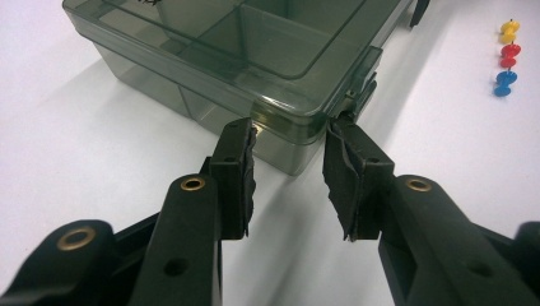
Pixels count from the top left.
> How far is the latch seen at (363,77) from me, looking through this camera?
That's 4.3 inches.
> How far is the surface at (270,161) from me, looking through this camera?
That's 5.1 inches.
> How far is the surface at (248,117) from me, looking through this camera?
That's 4.0 inches.
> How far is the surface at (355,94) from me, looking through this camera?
That's 4.2 inches.
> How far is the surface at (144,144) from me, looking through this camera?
That's 5.5 inches.
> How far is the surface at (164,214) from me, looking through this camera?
That's 2.4 inches.
